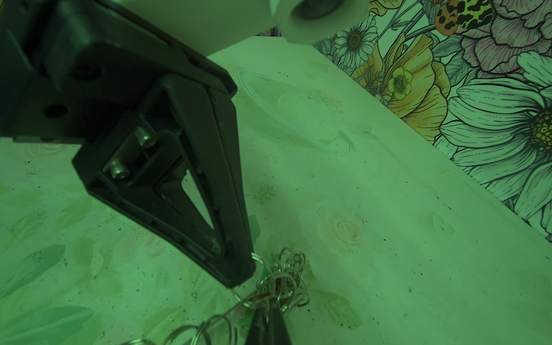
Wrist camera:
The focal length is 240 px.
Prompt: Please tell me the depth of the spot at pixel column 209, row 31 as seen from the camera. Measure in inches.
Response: 4.2 in

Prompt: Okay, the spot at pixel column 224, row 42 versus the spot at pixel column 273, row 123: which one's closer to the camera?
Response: the spot at pixel column 224, row 42

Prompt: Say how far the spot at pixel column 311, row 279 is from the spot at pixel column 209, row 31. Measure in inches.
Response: 8.8 in

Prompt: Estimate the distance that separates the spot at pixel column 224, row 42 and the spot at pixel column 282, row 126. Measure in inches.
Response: 11.7 in

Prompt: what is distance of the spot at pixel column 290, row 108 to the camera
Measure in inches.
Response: 18.1 in

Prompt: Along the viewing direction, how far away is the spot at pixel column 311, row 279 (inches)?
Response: 9.7 in

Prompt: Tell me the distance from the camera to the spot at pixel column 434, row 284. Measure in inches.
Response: 11.1 in

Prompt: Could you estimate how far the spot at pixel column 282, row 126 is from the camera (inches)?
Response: 16.2 in

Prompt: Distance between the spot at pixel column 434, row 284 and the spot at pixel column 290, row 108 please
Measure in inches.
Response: 13.1 in

